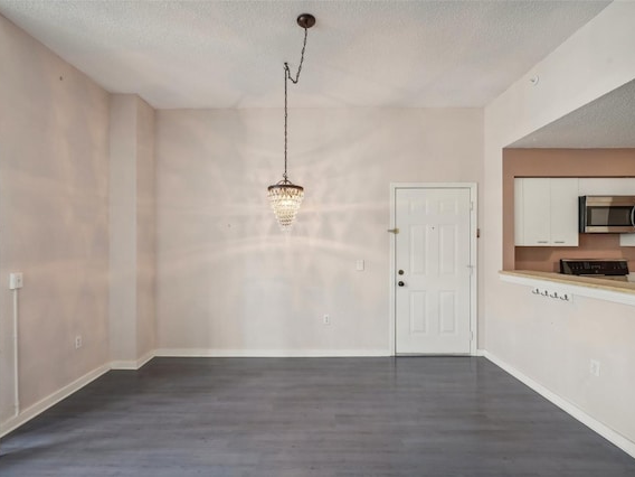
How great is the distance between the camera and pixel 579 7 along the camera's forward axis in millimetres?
2321

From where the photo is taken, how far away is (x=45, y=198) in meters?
2.89

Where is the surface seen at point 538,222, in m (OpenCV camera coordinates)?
(2.48, -0.18, 3.77)

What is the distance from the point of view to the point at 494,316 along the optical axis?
12.9 feet

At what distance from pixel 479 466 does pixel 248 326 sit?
2.76m

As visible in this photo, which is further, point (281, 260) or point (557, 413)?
point (281, 260)

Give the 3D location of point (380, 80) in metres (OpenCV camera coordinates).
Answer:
(0.64, -1.59, 3.39)

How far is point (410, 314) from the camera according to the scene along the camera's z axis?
162 inches

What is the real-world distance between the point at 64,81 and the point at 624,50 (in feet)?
14.5

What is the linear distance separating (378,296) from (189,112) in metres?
3.24

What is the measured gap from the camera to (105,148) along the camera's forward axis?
372 centimetres

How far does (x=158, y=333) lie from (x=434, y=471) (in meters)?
3.40

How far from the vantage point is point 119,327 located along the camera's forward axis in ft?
12.3

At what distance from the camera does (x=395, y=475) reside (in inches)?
80.2

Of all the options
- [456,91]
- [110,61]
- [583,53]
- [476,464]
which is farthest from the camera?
[456,91]

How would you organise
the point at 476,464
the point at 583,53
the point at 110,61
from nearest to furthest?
1. the point at 476,464
2. the point at 583,53
3. the point at 110,61

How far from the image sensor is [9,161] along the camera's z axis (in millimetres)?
2541

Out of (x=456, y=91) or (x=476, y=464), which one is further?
(x=456, y=91)

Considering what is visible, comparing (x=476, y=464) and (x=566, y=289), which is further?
(x=566, y=289)

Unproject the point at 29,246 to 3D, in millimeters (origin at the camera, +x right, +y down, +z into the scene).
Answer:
(-2321, 69, 2725)

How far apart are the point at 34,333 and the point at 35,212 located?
0.99 m

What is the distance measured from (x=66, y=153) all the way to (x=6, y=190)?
2.50ft

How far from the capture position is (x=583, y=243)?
400 cm
